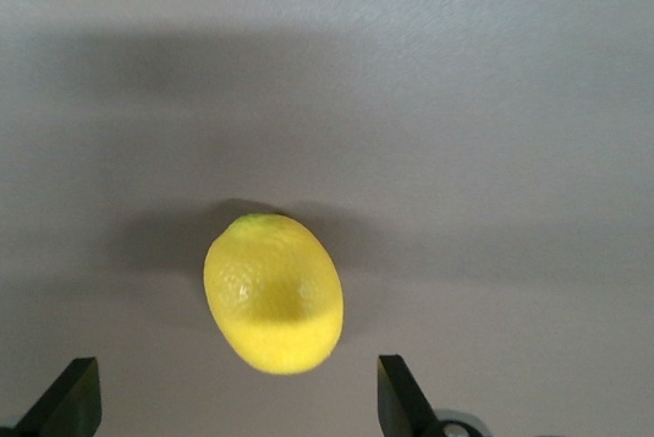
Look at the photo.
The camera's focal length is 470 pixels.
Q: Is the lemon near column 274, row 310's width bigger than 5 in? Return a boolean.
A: false
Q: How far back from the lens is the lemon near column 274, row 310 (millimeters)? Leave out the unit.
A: 221
